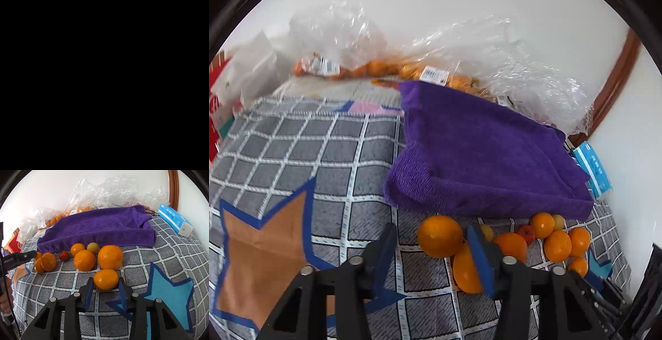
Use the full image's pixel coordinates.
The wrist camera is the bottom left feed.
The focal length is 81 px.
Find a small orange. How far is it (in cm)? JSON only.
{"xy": [104, 282], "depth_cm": 10.3}
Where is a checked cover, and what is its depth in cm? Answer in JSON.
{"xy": [73, 279], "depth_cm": 13.5}
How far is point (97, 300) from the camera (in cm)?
10.4
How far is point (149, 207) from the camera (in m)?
0.30
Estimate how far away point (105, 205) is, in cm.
31.6
